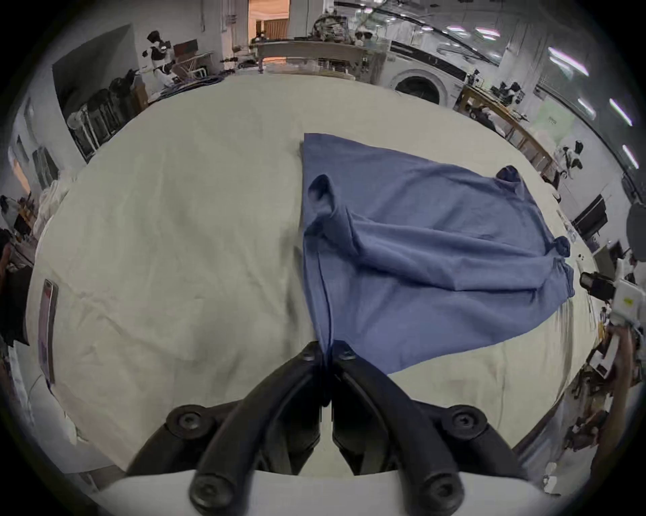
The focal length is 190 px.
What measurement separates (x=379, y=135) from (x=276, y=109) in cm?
21.3

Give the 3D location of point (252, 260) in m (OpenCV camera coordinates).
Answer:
(-0.062, 0.002, 0.161)

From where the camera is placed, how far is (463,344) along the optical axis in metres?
0.162

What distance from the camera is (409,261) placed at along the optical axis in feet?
0.582

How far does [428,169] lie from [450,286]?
0.613 feet

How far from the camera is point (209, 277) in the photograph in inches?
5.83

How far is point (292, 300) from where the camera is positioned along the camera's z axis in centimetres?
15.4

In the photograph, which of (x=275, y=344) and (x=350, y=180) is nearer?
(x=275, y=344)

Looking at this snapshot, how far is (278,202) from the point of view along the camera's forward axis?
0.192m

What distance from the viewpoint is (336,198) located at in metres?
0.196

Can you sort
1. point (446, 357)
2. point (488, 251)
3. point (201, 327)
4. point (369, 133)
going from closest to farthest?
point (201, 327)
point (446, 357)
point (488, 251)
point (369, 133)

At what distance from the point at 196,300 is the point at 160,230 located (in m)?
0.098

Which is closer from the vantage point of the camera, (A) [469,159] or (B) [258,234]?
(B) [258,234]

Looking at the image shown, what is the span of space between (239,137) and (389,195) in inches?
9.53

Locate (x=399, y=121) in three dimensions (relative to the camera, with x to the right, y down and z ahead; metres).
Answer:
(0.180, -0.325, 0.354)

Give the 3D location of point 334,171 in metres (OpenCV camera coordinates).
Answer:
(0.014, -0.108, 0.221)

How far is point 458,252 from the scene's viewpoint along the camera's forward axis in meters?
0.202

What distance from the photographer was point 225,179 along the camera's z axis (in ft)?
0.655

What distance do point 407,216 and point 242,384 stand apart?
9.30 inches

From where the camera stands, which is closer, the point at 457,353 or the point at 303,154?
the point at 457,353

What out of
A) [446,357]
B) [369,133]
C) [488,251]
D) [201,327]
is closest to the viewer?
[201,327]

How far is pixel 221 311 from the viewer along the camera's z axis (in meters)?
0.139

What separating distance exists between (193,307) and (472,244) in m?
0.314
